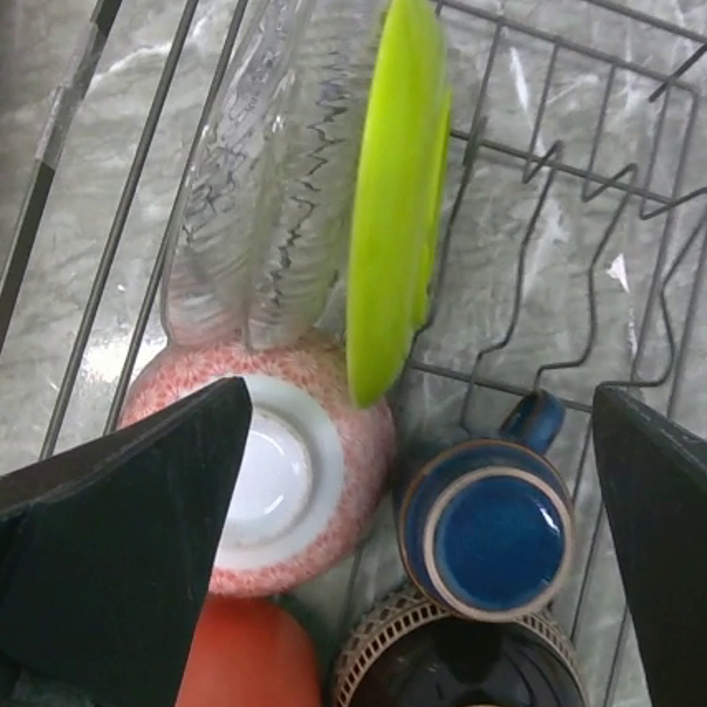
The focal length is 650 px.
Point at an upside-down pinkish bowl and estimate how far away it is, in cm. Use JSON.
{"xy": [274, 474], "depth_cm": 22.3}
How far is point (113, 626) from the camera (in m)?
0.09
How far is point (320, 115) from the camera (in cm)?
17.1
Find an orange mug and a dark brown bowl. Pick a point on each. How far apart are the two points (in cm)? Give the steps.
Orange mug: at (247, 664), depth ~ 22.0 cm
Dark brown bowl: at (447, 673), depth ~ 23.8 cm
Difference across the image ~ 7.0 cm
Depth difference = 23.8 - 22.0 = 1.8 cm
Distance = sqrt(difference across the image**2 + depth difference**2) = sqrt(7.0**2 + 1.8**2) = 7.2 cm
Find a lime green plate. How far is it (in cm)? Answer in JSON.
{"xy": [398, 184], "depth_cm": 17.7}
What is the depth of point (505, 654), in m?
0.25
